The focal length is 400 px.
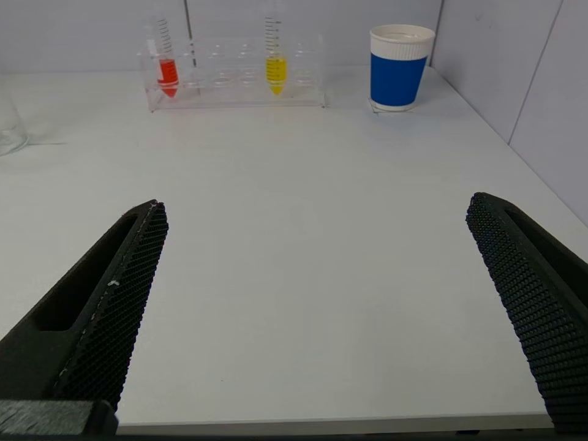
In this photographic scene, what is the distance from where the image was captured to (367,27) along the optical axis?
0.65 meters

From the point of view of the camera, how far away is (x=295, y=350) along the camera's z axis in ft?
0.80

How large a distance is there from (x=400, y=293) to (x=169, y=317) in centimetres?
15.9

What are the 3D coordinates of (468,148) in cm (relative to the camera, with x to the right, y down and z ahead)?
(19.3, -7.9, 44.5)

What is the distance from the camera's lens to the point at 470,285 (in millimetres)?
284

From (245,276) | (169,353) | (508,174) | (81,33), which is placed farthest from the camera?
(81,33)

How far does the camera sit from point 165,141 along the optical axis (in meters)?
0.46

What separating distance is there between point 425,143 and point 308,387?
12.87 inches

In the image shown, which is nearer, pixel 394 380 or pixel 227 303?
pixel 394 380

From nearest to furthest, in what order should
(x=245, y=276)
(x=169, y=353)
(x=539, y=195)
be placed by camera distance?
1. (x=169, y=353)
2. (x=245, y=276)
3. (x=539, y=195)

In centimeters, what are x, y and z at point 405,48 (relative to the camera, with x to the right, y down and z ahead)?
(12.9, -20.0, 46.6)

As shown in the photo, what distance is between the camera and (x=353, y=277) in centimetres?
29.1

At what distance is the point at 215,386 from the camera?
0.22 m

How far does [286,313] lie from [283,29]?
52.7cm

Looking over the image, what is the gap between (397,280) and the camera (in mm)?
288

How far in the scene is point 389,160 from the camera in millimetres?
423

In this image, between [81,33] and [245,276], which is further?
[81,33]

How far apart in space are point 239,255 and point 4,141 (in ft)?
1.07

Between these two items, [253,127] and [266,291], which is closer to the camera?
[266,291]

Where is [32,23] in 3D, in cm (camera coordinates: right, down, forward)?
(-41.4, -31.1, 62.1)

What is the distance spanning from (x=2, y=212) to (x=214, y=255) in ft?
0.69

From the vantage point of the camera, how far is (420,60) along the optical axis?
0.48 meters
